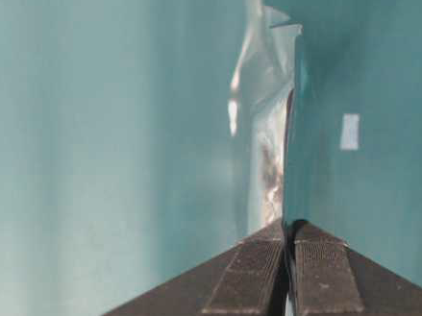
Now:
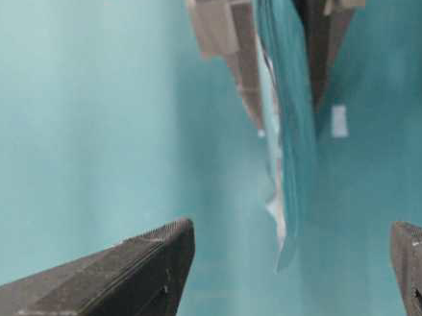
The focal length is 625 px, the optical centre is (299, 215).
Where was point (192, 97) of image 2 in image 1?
[178, 94]
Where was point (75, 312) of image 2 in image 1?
on the gripper
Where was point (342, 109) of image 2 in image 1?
[355, 118]
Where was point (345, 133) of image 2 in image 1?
[355, 145]
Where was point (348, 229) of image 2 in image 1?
hidden
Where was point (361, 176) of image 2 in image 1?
[367, 195]
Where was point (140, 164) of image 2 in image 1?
[113, 169]
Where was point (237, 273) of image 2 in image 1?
hidden
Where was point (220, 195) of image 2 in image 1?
[205, 208]
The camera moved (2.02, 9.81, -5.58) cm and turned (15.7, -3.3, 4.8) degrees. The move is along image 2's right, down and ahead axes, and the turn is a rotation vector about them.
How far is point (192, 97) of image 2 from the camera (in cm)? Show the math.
In image 1: (178, 94)
Lens distortion: small
Corrected for the turn = (178, 94) rotated by (-15.7, 3.3, -4.8) degrees = (214, 276)
Disparity in y = 276 - 97 = 179 px
Pixels from centre = 276 - 215 = 61 px
Depth = (focal length * move down - pixels from centre * move ahead) / disparity = (625 * 9.81 - 61 * (-5.58)) / 179 = (6131.25 - (-340.38)) / 179 = 6471.63 / 179 = 36.2 cm
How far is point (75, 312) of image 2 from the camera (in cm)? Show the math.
In image 1: it moves with the camera, so can't triangulate
Depth by eye ~ 9.3 cm
